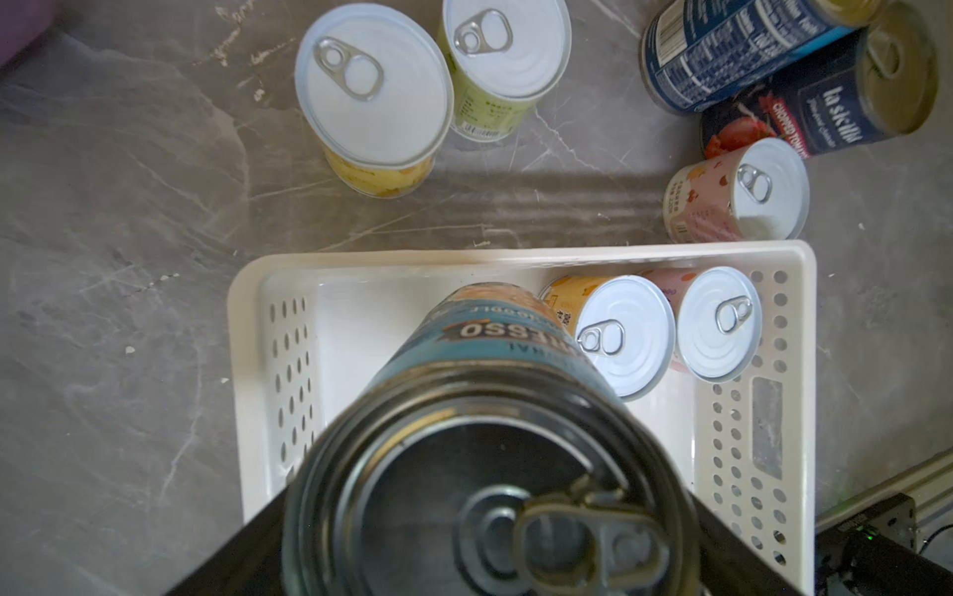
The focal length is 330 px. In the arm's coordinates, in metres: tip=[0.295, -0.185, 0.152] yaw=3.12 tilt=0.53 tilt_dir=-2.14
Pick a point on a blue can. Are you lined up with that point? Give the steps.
Blue can: pixel (713, 46)
Where the gripper would land: (419, 359)
Offset right in the picture ≈ 0.194 m
Offset up in the picture ≈ 0.200 m
Picture right, in the arm's axes = (cos(yaw), sin(yaw)) = (cos(3.12), sin(3.12)) = (-1.000, 0.022)
Picture up, in the arm's axes = (-sin(yaw), cos(yaw)) = (-0.022, -1.000)
Move = offset right · picture right + offset up · picture up = 0.194 · (-1.000, 0.022) + 0.200 · (-0.022, -1.000) = (-0.198, -0.196) m
New position = tip + move = (0.295, -0.185) + (-0.198, -0.196) = (0.097, -0.381) m
Length of the move = √((-0.198)² + (-0.196)²) = 0.279 m
Lined up (within 0.02 m)? 0.279 ≥ 0.02, so no
